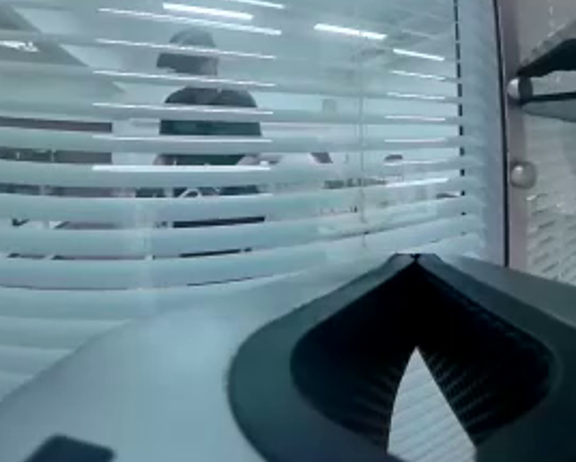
Need depth of point column 190, row 5 from the camera. Measure in inches.

7.5 inches

Find the distance between point column 424, row 112 and the camera. Measure in inches.

9.8 inches

Which is nearest the camera out of point column 134, row 106 and point column 349, row 243?

point column 134, row 106

